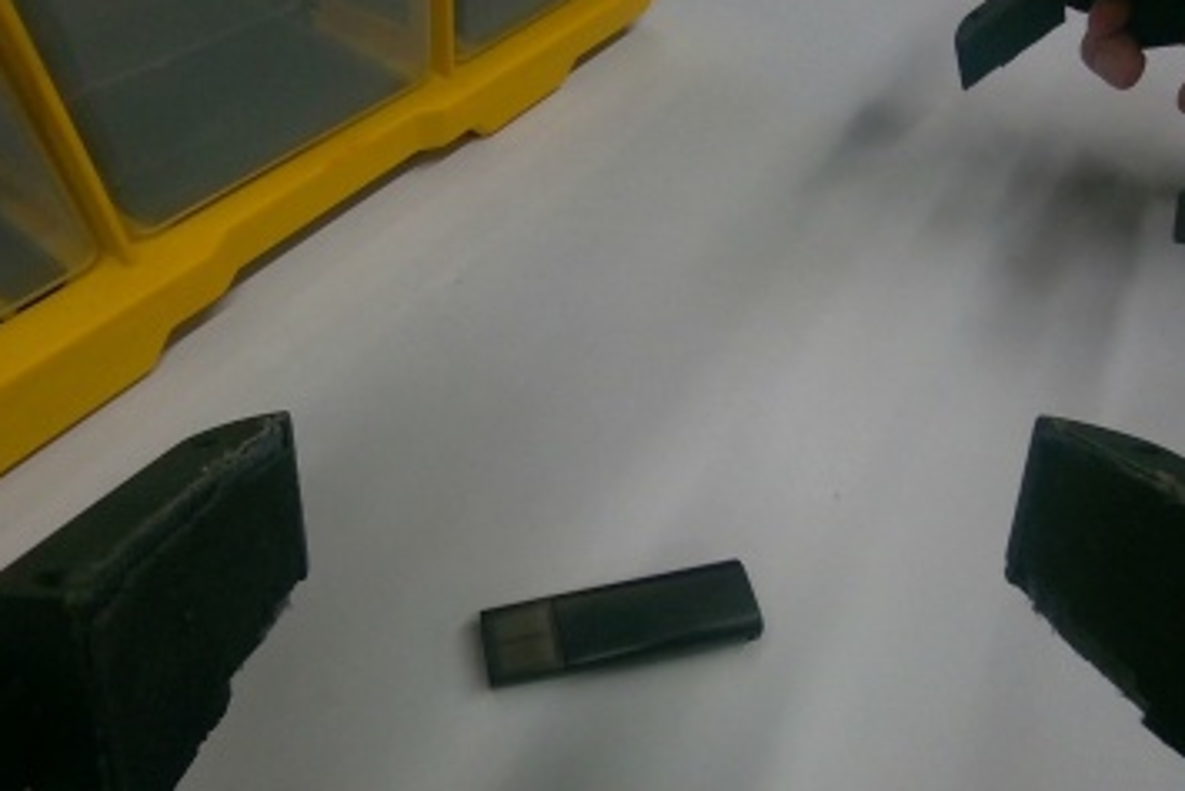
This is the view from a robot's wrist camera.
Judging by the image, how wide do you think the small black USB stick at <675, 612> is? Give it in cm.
1.5 cm
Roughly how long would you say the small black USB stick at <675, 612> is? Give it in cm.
5.9 cm
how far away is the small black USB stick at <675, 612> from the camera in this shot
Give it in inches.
6.2 in
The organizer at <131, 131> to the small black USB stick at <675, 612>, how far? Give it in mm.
165 mm
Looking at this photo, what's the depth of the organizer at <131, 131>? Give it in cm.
16.4 cm
